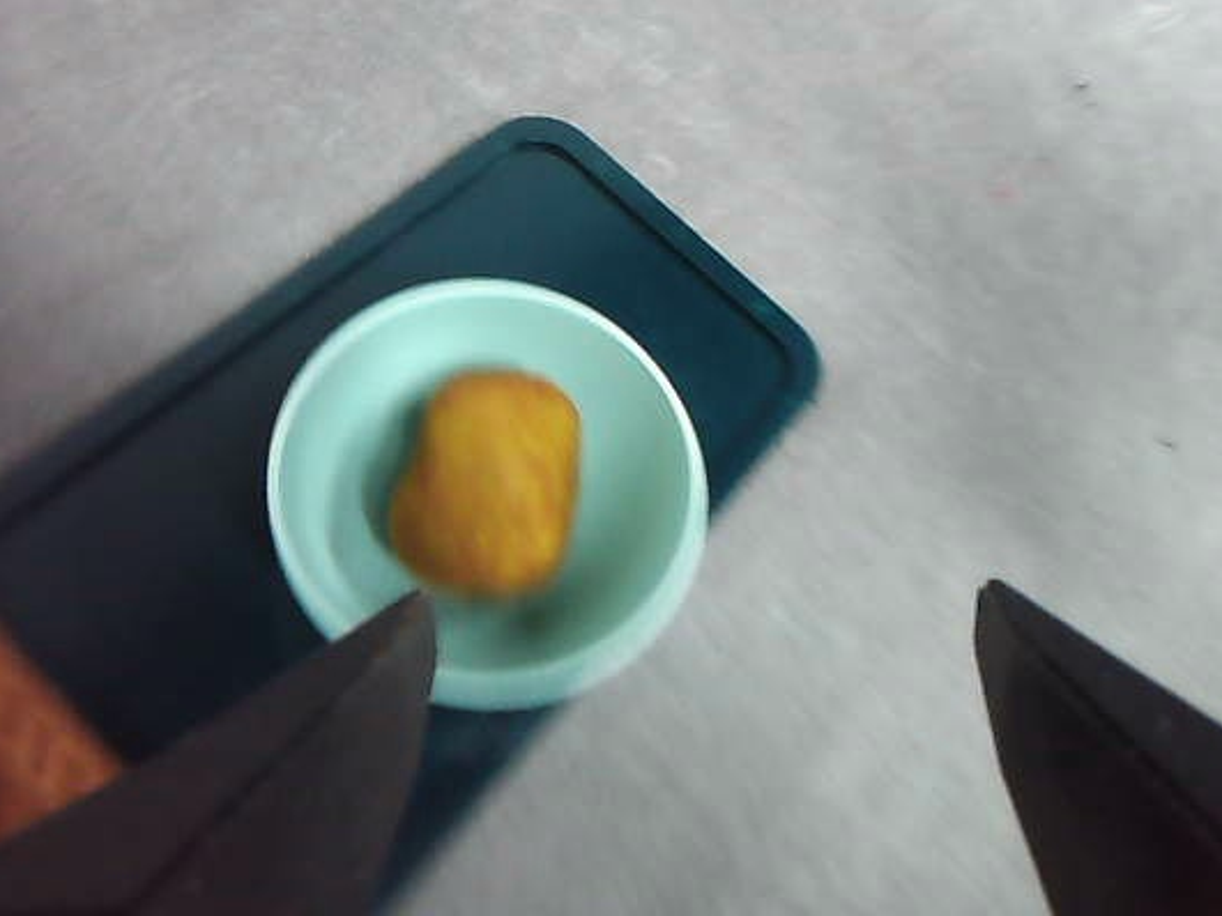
how wide the golden-brown fruit is in cm? Digits only. 4.9
depth of the golden-brown fruit
Report lengths in cm. Digits only. 30.3
How far off is the mint-green bowl at (613, 592) from the golden-brown fruit at (486, 491) in cm? Digits only. 5.0
